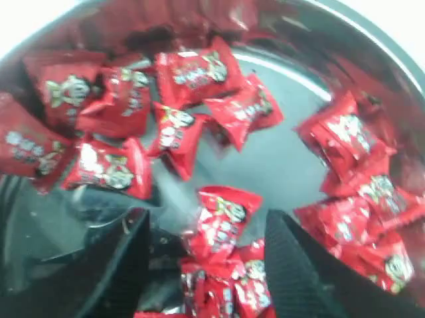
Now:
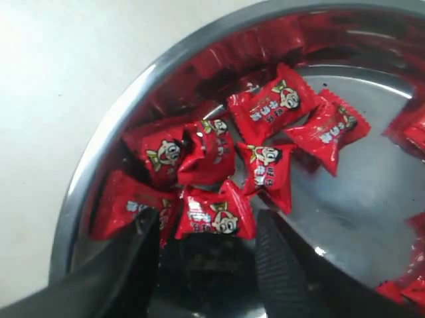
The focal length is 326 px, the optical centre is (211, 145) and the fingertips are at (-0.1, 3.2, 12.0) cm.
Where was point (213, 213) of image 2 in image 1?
[107, 164]
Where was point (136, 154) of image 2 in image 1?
[35, 81]
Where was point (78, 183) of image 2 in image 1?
out of view
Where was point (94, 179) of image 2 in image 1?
out of view
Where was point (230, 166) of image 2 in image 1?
[140, 124]
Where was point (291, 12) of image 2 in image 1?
out of view
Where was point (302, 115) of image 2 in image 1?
[225, 91]
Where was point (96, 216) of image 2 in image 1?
out of view
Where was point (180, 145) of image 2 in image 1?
[90, 87]
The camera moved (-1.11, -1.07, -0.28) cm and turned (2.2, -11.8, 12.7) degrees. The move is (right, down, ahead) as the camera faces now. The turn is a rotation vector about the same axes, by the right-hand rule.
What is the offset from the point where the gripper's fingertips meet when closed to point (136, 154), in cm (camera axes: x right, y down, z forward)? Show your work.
Match in image 1: (35, 81)
Lens distortion: small
With the camera's turn undone = (35, 81) rotated by (-2.2, 11.8, -12.7) degrees = (107, 128)
Parallax in x = 107 - 136 = -29 px
Pixels from centre = 107 - 211 = -104 px
Depth = (focal length · move right - pixels from centre · move ahead) / parallax = (326 · (-1.11) - (-104) · (-0.28)) / (-29) = (-361.86 - 29.12) / (-29) = -390.98 / (-29) = 13.5 cm
Right of the camera = (x - centre x) · depth / focal length = (136 - 211) · 13.5 / 326 = -3.1 cm
Down from the camera = (y - centre y) · depth / focal length = (154 - 145) · 13.5 / 326 = 0.4 cm
Offset = (right, down, depth) - fingertips = (-3.1, 0.4, 13.5) - (-0.1, 3.2, 12.0) = (-3.0, -2.8, 1.5) cm
Between the fingers? no
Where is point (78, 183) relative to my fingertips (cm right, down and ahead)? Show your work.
Match in image 1: out of view, so can't triangulate
Estimated depth ≈ 13.1 cm
Right of the camera = (x - centre x) · depth / focal length = (78 - 211) · 13.1 / 326 = -5.3 cm
Down from the camera = (y - centre y) · depth / focal length = (183 - 145) · 13.1 / 326 = 1.5 cm
Offset = (right, down, depth) - fingertips = (-5.3, 1.5, 13.1) - (-0.1, 3.2, 12.0) = (-5.2, -1.7, 1.1) cm
Between the fingers? no
